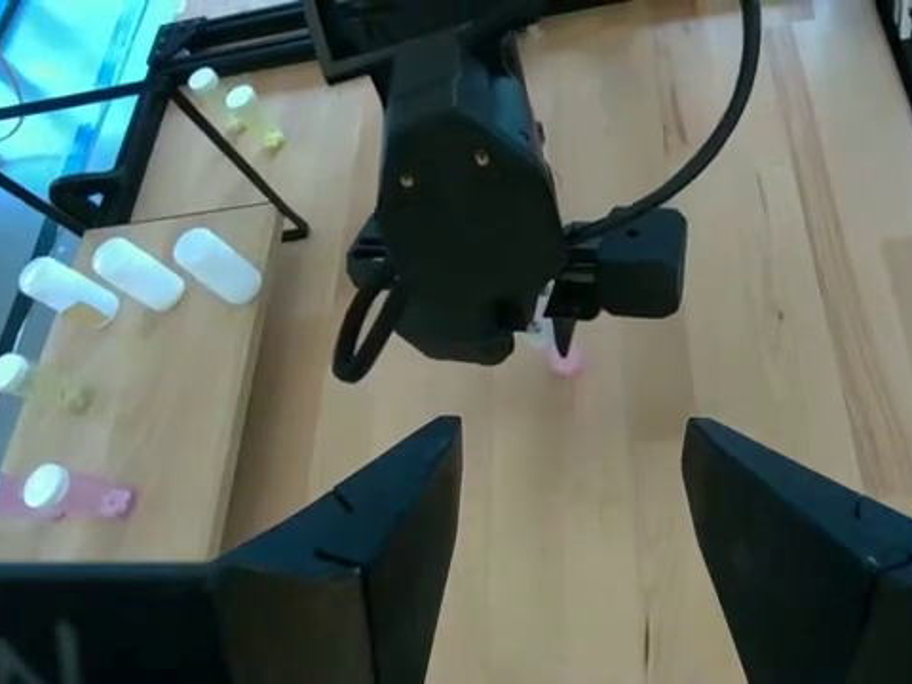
Q: Is the pink-topped bottle seen at (61, 493) rightward of where the gripper currently is?
A: nope
Q: How far forward must the end effector still travel before its fingertips draw level with the pink-topped bottle seen at (61, 493)?
A: 0.224m
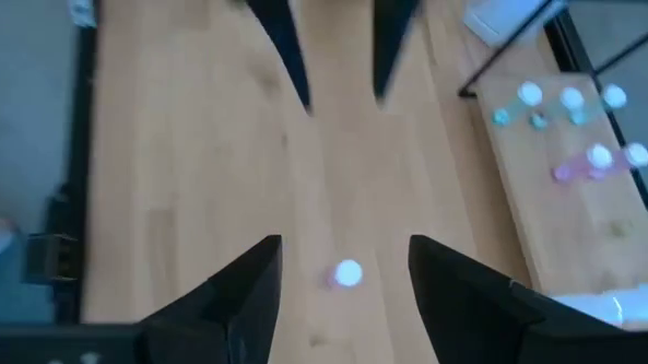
Q: Is the whitish cap seen at (529, 91) rightward of where the gripper currently is?
A: yep
Q: How far forward must the end effector still travel before its fingertips draw level with the whitish cap seen at (529, 91)?
A: 0.348m
